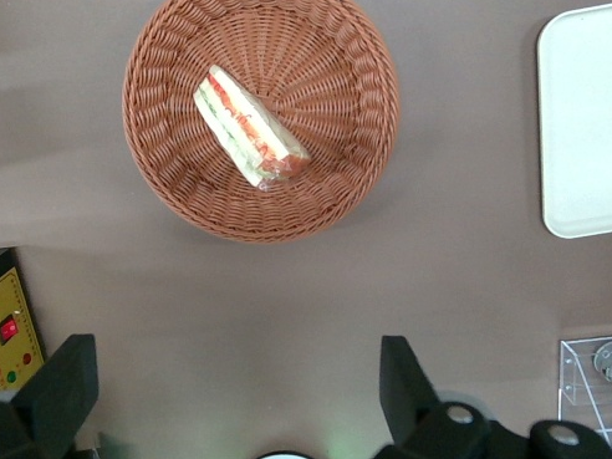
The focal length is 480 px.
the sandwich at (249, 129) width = 5.8 cm
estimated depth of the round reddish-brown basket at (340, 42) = 52.0 cm
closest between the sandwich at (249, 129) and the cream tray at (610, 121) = The sandwich
